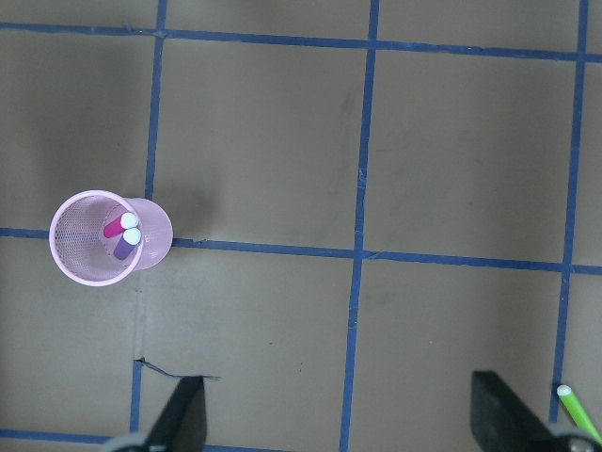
Q1. How much does the wrist need to advance for the fingertips to be even with the pink pen at x=128, y=220?
A1. Roughly 23.5 centimetres

Q2. how far sideways is the pink pen at x=128, y=220 from the tool tip
A2. Left 16.9 centimetres

Q3. tool tip to the pink cup, in tool frame
A3. Left 24.2 centimetres, up 0.8 centimetres and forward 29.0 centimetres

Q4. wrist view, how much up or down to line the jaws with the pink pen at x=128, y=220?
A4. Up 4.2 centimetres

